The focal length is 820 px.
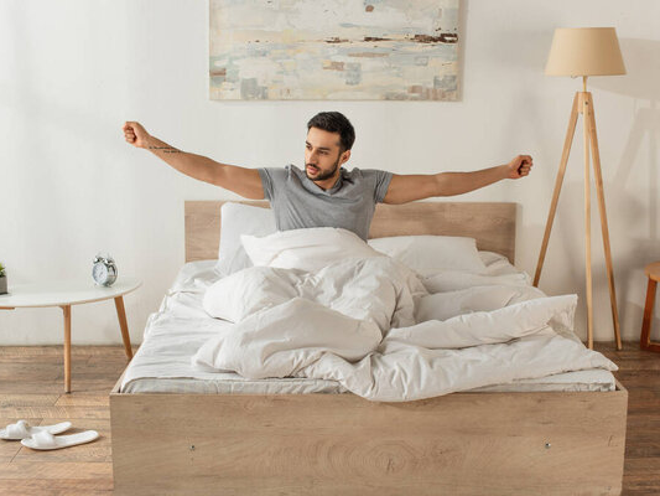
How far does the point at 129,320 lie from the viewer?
387 centimetres

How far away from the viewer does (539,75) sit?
12.2 ft

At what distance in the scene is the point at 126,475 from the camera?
2183mm

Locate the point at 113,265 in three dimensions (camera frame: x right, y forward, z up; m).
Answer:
(-0.89, 3.39, -0.07)

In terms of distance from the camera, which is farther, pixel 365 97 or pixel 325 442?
pixel 365 97

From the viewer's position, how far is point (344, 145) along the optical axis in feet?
9.46

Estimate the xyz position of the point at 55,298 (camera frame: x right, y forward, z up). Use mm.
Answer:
(-1079, 3245, -197)

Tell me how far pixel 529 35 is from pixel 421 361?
205cm

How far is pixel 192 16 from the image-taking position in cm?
362

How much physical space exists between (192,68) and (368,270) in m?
1.60

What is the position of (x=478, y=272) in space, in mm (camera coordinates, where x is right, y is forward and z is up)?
(609, 3371, -99)

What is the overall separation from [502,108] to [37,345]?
240 cm

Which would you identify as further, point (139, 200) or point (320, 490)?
point (139, 200)

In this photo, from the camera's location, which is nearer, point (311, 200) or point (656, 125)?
point (311, 200)

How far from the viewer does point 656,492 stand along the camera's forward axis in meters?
2.45

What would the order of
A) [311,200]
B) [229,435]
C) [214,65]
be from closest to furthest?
[229,435], [311,200], [214,65]

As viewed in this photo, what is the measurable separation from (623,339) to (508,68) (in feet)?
4.61

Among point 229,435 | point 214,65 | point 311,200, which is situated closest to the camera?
point 229,435

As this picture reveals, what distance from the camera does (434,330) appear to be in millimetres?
2327

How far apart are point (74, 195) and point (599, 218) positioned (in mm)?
2416

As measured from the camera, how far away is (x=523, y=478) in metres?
2.21

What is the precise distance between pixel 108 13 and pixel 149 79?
13.0 inches

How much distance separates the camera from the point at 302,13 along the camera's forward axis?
3595 millimetres
